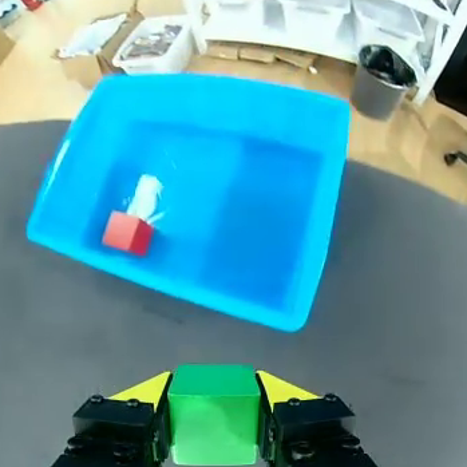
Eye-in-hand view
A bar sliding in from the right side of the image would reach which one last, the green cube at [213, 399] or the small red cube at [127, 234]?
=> the small red cube
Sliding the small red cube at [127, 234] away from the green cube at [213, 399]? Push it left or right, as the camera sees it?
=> left
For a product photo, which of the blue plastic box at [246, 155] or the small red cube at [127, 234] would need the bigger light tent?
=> the blue plastic box
